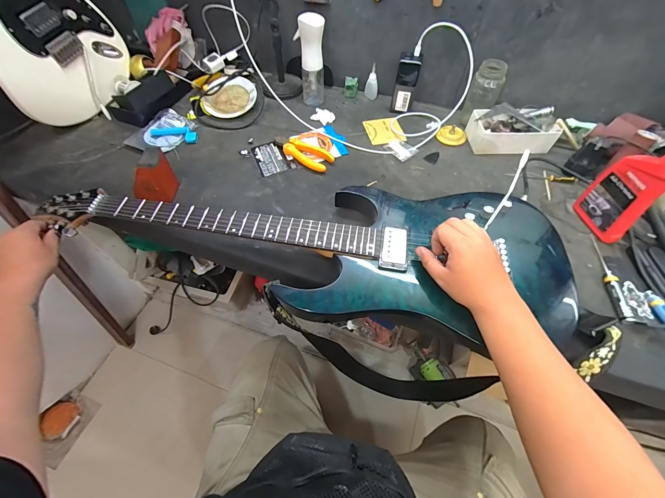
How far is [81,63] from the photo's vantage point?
73.6 centimetres

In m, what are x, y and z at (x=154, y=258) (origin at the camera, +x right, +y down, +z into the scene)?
(-0.634, 0.034, 1.063)

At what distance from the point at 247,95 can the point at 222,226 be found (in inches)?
18.15

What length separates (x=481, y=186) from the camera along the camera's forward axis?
0.642 meters

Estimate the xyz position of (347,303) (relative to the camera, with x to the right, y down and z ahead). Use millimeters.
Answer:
(22, 82, 446)

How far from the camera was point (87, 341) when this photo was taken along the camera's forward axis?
970mm

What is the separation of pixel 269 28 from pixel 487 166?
63.0 centimetres

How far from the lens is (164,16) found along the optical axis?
2.738 ft

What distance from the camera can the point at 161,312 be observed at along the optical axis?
1.260 meters

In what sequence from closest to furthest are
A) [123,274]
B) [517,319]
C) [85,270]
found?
1. [517,319]
2. [85,270]
3. [123,274]

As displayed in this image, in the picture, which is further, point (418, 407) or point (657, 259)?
point (418, 407)

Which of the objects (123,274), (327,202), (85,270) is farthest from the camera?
(123,274)

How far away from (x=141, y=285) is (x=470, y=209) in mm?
1287

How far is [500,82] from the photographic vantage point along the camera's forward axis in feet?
2.191

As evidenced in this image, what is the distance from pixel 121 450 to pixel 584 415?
136.3 centimetres

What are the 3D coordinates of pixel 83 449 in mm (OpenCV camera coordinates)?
(-869, 698, 1042)

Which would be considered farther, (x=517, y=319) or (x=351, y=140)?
(x=351, y=140)

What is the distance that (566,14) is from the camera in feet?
1.931

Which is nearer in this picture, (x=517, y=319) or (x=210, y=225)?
(x=517, y=319)

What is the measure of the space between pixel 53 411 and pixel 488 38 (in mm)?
1767

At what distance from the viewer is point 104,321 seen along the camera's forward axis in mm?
1005

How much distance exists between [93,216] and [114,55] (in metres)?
0.568

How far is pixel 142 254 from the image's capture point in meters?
1.026
